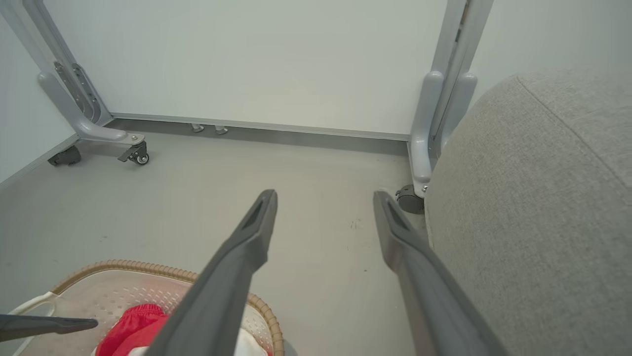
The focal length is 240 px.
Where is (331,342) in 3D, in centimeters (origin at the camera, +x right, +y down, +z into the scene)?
(2.4, 24.4, 35.6)

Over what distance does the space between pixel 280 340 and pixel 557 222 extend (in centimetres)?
24.1

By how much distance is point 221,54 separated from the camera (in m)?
0.57

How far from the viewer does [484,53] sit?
46.4 centimetres

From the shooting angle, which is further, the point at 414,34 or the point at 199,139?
the point at 199,139

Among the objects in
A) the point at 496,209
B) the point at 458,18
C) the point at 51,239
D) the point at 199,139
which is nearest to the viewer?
the point at 496,209

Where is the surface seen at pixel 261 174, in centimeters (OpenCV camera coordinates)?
(-14.0, -0.9, 63.6)

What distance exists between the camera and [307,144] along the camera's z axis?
0.72 meters

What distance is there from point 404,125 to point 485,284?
0.47 m

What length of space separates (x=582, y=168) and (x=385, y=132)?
486mm

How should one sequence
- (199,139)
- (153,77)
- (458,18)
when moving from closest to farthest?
1. (458,18)
2. (153,77)
3. (199,139)

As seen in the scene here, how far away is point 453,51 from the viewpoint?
0.48 meters

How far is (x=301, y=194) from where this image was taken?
1.887ft

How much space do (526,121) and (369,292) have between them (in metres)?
0.33

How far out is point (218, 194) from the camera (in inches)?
23.13

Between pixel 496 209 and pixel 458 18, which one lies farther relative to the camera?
pixel 458 18

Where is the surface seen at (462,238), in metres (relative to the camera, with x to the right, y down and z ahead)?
(0.150, 0.062, 0.244)

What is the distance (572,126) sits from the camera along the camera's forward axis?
173 mm

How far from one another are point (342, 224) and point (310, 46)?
0.39 metres

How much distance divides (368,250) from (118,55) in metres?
0.80

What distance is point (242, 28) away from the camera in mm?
525

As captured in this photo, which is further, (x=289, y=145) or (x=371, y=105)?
(x=289, y=145)

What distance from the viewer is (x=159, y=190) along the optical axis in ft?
1.99
